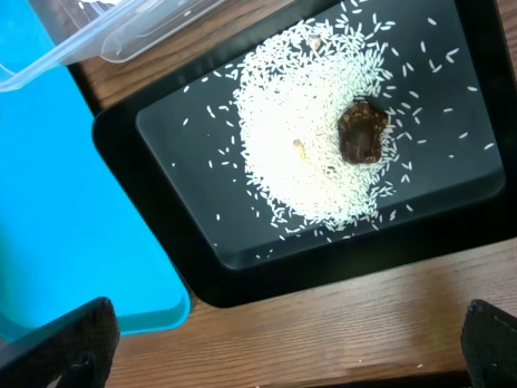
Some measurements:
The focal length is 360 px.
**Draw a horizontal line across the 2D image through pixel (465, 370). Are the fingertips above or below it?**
In the 2D image, the fingertips are above pixel (465, 370).

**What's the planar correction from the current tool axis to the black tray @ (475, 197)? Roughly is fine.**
You'd move 0.14 m to the right and 0.05 m down.

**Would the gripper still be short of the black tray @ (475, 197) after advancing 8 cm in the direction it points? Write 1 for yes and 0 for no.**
1

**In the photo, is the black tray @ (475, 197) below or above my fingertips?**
The black tray @ (475, 197) appears above the fingertips in the photo.

